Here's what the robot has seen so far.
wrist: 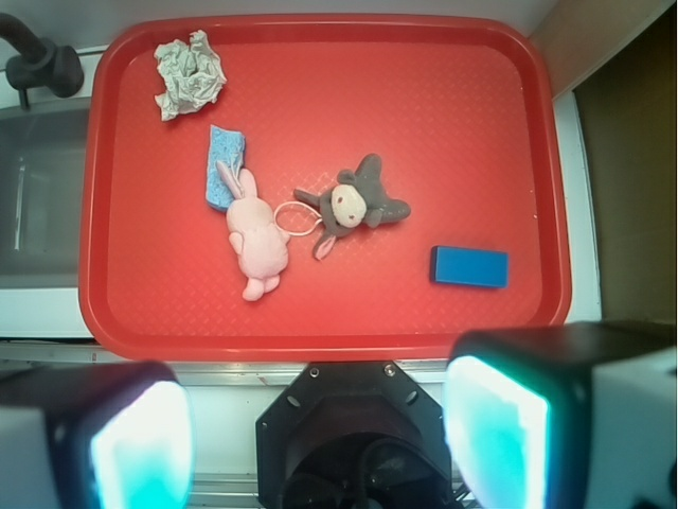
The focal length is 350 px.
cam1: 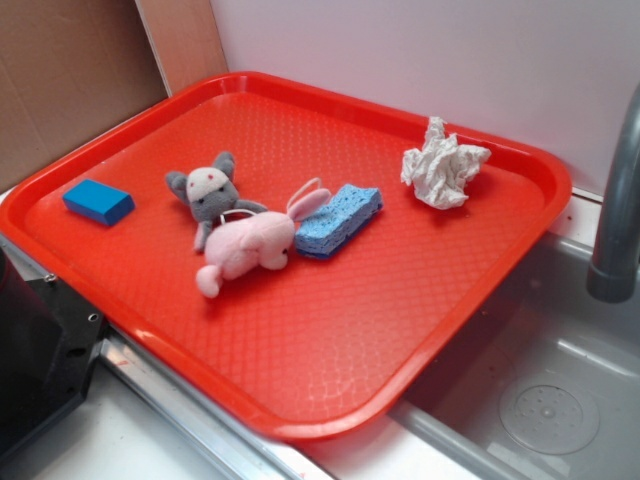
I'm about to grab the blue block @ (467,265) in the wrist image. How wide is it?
31 mm

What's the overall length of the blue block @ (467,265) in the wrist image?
69 mm

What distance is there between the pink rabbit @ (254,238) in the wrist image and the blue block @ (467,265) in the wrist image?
178 mm

